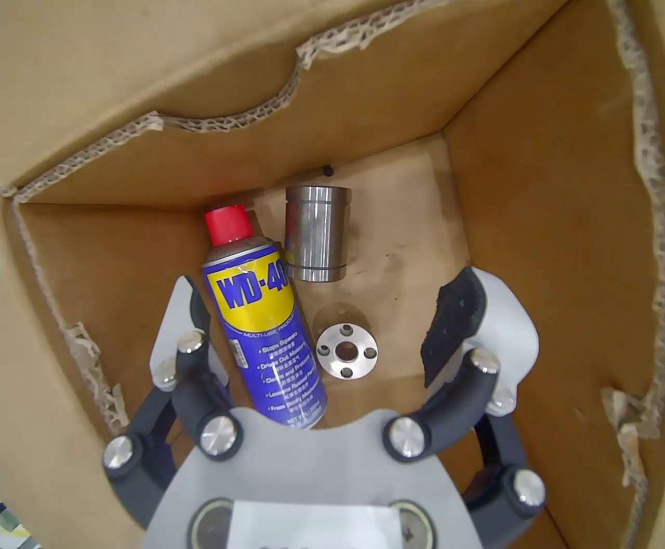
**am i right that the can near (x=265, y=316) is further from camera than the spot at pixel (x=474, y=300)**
Yes

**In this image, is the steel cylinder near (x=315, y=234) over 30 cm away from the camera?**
No

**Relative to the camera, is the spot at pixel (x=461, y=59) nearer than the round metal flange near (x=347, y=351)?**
Yes

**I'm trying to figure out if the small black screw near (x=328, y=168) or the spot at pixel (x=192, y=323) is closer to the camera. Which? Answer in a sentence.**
Comparing the small black screw near (x=328, y=168) and the spot at pixel (x=192, y=323), the smaller distance from the camera belongs to the spot at pixel (x=192, y=323).

